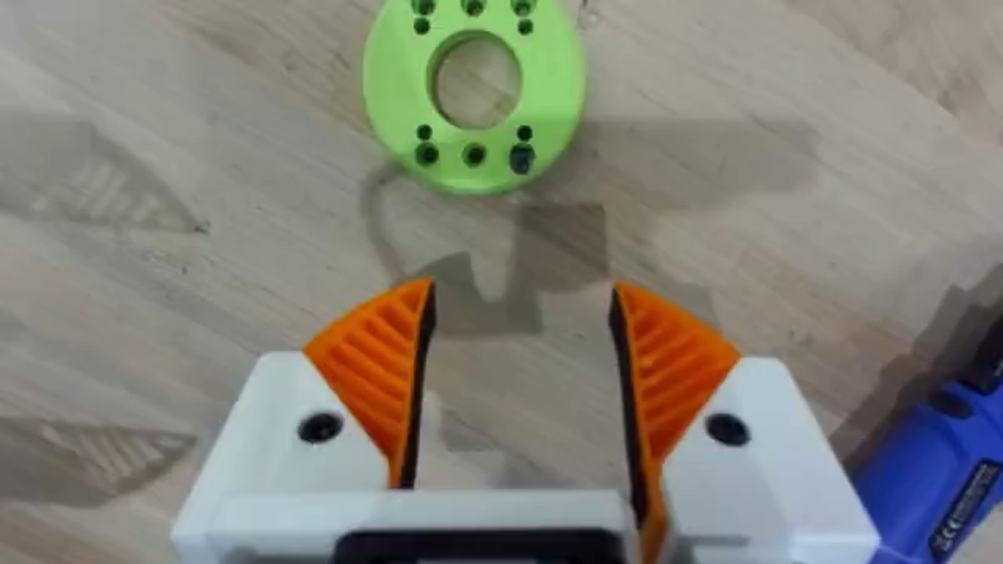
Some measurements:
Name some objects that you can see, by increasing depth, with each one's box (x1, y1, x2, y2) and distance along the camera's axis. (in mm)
1. green ring: [364, 0, 585, 194], 222 mm
2. blue power tool: [854, 321, 1003, 564], 239 mm

